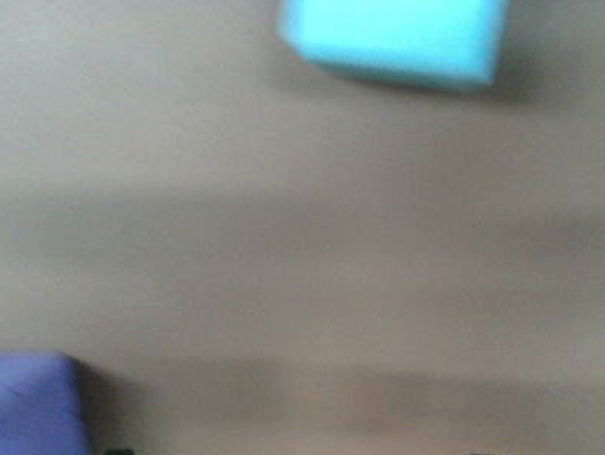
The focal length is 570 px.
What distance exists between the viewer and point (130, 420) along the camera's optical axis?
27.1 centimetres

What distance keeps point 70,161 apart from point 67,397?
0.359ft

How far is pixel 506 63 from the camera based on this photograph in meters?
0.22

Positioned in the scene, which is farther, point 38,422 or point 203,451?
point 203,451

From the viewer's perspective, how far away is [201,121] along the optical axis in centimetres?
24.1

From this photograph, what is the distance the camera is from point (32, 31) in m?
0.24

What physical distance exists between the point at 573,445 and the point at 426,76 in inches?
6.91

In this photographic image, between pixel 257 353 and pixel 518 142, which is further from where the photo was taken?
pixel 257 353

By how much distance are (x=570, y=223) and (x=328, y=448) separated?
0.15m

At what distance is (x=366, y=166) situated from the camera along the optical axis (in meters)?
0.23

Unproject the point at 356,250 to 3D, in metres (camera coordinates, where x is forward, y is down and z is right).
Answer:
(0.240, 0.010, 0.023)

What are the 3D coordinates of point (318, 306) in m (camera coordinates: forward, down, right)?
(0.247, 0.035, 0.007)

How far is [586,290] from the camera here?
228 mm

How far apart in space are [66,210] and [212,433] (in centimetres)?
12.2

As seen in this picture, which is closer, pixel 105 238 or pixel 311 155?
pixel 311 155

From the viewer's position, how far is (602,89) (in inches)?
8.41

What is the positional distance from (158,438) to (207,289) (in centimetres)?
8.1

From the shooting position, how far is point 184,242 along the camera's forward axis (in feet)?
0.82

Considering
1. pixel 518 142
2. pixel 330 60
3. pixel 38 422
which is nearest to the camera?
pixel 330 60

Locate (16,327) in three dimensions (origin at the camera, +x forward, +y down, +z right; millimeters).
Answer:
(271, 47, -134)

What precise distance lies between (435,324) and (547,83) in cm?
10.7

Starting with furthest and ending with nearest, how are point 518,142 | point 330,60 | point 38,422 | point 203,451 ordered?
point 203,451, point 38,422, point 518,142, point 330,60

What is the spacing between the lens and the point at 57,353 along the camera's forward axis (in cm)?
27.0
